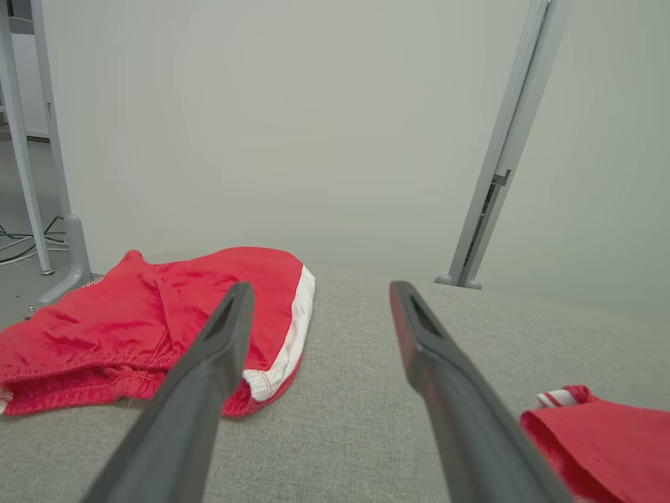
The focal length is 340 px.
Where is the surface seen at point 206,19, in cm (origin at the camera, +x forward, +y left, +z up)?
(68.4, 25.7, 46.4)

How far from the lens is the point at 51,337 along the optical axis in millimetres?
288

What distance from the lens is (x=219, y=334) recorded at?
0.08 m

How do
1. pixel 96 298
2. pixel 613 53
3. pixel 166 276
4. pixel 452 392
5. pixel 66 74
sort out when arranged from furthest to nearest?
pixel 66 74, pixel 613 53, pixel 166 276, pixel 96 298, pixel 452 392

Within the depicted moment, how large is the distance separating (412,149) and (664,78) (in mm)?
494

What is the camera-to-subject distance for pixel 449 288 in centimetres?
48.9

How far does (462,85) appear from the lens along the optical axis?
693 millimetres

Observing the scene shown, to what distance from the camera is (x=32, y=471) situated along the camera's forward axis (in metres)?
0.19

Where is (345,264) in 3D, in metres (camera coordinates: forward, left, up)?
(0.862, -0.024, -0.033)

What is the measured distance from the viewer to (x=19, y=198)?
1.64 metres

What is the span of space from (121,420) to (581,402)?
320mm

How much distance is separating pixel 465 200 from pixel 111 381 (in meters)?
0.74

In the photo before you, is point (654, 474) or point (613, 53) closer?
point (654, 474)

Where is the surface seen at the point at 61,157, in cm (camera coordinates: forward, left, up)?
(81.6, 66.9, 23.1)

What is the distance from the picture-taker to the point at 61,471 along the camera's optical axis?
190 millimetres

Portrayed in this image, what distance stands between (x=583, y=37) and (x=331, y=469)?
83.3 cm

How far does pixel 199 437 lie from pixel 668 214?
40.72 inches

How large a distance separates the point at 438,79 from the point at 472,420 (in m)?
0.75

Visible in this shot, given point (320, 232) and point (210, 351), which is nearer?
point (210, 351)

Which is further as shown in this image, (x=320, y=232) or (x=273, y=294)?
(x=320, y=232)

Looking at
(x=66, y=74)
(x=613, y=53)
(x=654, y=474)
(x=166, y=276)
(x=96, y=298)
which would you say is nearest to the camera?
(x=654, y=474)

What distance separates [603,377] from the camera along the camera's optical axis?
323mm

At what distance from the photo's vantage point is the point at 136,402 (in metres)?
0.24
